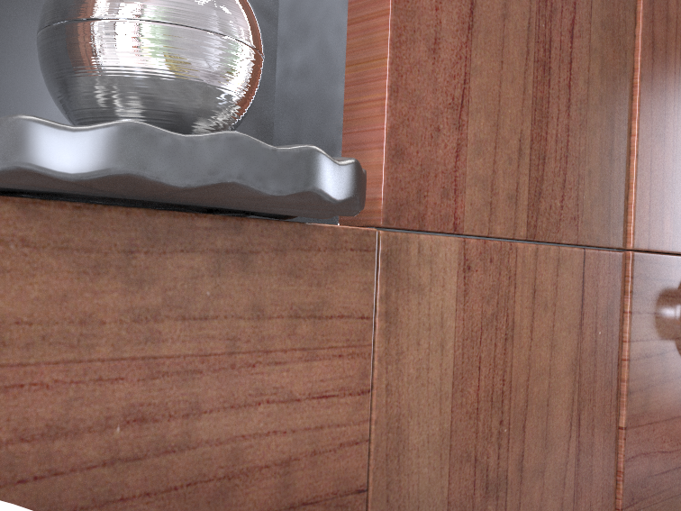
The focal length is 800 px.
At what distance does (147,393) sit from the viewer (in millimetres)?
393

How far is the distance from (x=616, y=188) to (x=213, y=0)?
465 millimetres

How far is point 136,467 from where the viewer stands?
39cm

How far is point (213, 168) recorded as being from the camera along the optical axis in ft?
0.96

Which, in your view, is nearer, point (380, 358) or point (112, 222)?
point (112, 222)

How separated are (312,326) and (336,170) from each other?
0.49 ft

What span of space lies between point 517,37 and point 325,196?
326 millimetres

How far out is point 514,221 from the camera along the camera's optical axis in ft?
1.96

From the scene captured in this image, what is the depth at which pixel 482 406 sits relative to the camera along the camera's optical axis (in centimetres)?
57

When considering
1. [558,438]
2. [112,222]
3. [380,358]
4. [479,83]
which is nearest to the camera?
[112,222]

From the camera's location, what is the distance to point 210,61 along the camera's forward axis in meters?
0.34

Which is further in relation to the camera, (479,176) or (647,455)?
(647,455)

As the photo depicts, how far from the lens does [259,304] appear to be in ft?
1.44

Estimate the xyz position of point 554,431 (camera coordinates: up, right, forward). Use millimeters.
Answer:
(-142, 173, 640)

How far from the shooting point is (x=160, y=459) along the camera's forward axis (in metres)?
0.40

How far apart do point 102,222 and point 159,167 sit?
0.10 meters

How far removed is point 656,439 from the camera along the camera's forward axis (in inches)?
29.6

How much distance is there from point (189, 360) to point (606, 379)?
425 mm

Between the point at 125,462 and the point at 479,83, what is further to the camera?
the point at 479,83

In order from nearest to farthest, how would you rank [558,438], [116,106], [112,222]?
[116,106], [112,222], [558,438]

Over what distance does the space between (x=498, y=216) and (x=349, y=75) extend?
0.15m

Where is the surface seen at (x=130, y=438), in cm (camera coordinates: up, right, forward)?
(-9, -10, 39)

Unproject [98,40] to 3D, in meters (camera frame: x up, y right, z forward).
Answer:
(0.09, -0.10, 0.33)
